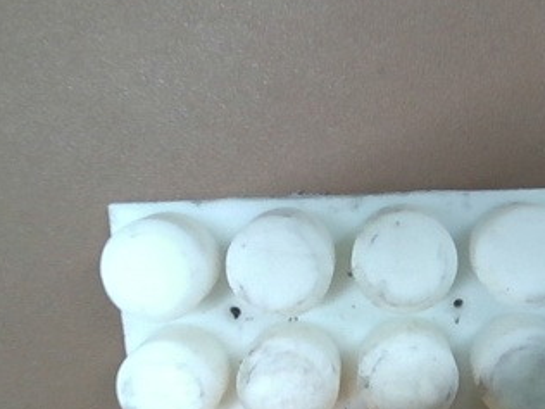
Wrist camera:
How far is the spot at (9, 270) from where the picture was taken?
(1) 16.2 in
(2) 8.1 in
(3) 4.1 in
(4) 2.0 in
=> 2
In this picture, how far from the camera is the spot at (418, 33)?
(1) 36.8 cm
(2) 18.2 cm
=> 2
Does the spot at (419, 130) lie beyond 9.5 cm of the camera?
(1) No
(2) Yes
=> 2
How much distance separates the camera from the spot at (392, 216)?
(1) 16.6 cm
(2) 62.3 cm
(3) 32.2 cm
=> 1
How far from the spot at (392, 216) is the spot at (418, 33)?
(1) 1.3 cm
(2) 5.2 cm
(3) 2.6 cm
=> 2
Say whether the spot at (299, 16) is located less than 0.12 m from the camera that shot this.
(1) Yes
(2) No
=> 2
